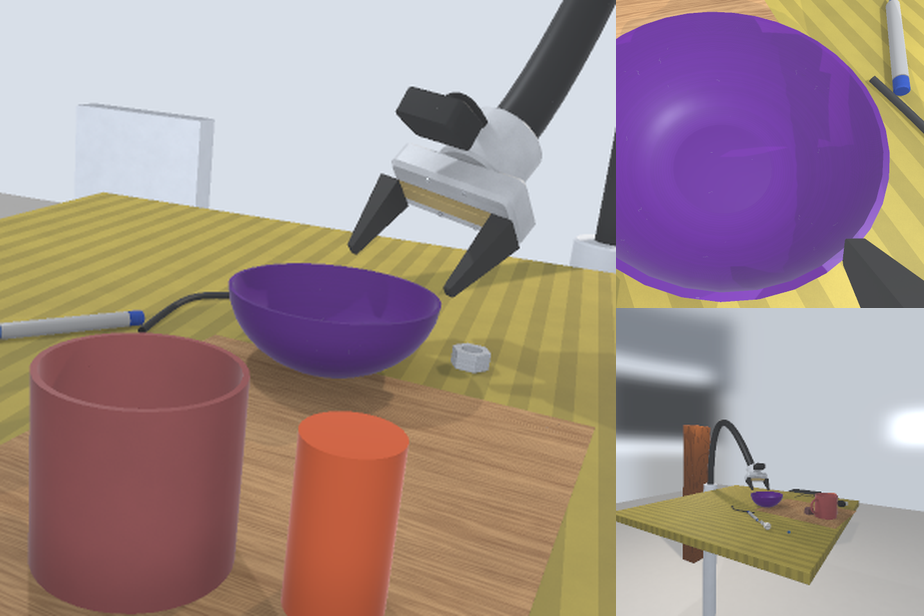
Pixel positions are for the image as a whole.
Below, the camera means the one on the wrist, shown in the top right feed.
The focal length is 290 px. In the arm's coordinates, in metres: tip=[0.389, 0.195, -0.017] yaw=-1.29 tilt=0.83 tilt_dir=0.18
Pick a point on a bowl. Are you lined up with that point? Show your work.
Bowl: at (718, 156)
Going straight down, the gripper lands at: (709, 268)
Gap right in the picture ≈ 0.004 m
Gap up in the picture ≈ 0.069 m
Picture right, in the arm's axes = (cos(yaw), sin(yaw)) = (cos(-1.29), sin(-1.29)) = (0.277, -0.961)
Picture up, in the arm's axes = (-sin(yaw), cos(yaw)) = (0.961, 0.277)
Move = gap right × picture right + gap up × picture up = 0.004 × (0.277, -0.961) + 0.069 × (0.961, 0.277) = (0.067, 0.015) m
Goal = tip + move = (0.389, 0.195) + (0.067, 0.015) = (0.456, 0.210) m
Length of the move = √(0.067² + 0.015²) = 0.069 m
Lined up (within 0.02 m)? 0.069 ≥ 0.02, so no
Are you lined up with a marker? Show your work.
Marker: at (897, 49)
Going straight down, the gripper lands at: (709, 268)
Gap right in the picture ≈ 0.148 m
Gap up in the picture ≈ 0.168 m
Picture right, in the arm's axes = (cos(yaw), sin(yaw)) = (cos(-1.29), sin(-1.29)) = (0.277, -0.961)
Picture up, in the arm's axes = (-sin(yaw), cos(yaw)) = (0.961, 0.277)
Move = gap right × picture right + gap up × picture up = 0.148 × (0.277, -0.961) + 0.168 × (0.961, 0.277) = (0.202, -0.096) m
Goal = tip + move = (0.389, 0.195) + (0.202, -0.096) = (0.591, 0.099) m
Length of the move = √(0.202² + (-0.096)²) = 0.224 m
Lined up (within 0.02 m)? 0.224 ≥ 0.02, so no
